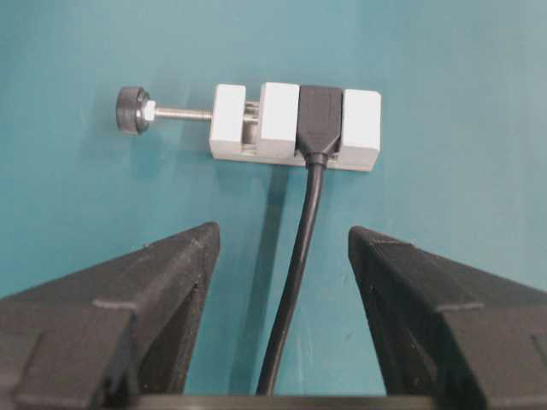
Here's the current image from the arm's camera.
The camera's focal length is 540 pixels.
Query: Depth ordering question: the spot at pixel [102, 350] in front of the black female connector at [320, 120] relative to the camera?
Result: Yes.
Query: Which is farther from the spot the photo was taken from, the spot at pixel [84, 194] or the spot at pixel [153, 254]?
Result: spot at pixel [84, 194]
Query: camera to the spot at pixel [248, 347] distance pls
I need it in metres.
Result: 0.201
